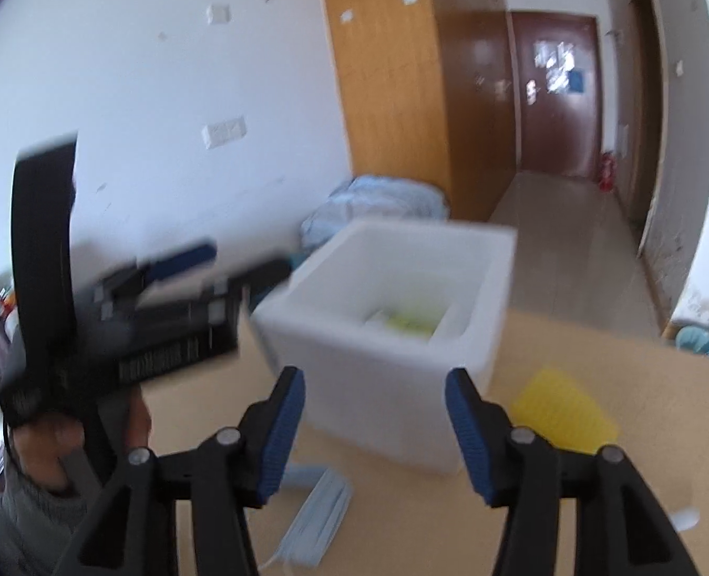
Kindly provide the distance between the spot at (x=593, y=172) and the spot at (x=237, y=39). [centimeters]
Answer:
367 cm
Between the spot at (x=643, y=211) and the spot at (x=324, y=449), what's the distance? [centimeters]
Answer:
296 cm or so.
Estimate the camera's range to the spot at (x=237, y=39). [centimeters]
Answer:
Roughly 95 cm from the viewpoint.
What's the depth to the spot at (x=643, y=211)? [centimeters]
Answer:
Depth: 181 cm.
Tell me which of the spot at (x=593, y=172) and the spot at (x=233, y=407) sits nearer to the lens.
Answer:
That's the spot at (x=233, y=407).
